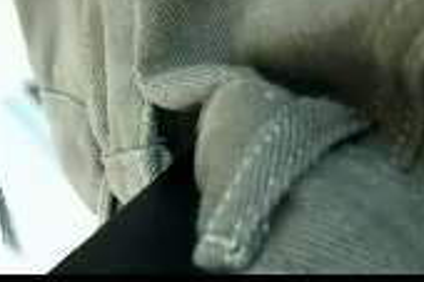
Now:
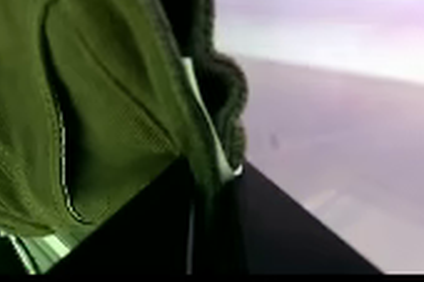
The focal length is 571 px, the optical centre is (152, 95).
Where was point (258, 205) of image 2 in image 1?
on the gripper
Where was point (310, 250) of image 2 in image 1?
on the gripper
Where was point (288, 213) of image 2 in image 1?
on the gripper
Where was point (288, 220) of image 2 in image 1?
on the gripper
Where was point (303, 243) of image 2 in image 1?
on the gripper
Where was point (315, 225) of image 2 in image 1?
on the gripper
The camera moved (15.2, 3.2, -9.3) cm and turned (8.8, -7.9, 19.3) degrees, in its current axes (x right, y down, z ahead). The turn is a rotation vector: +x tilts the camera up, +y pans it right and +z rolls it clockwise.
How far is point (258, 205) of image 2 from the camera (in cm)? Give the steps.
In image 1: it moves with the camera, so can't triangulate
Depth ~ 12.5 cm
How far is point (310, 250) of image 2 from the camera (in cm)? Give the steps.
In image 1: it moves with the camera, so can't triangulate
Depth ~ 10.6 cm
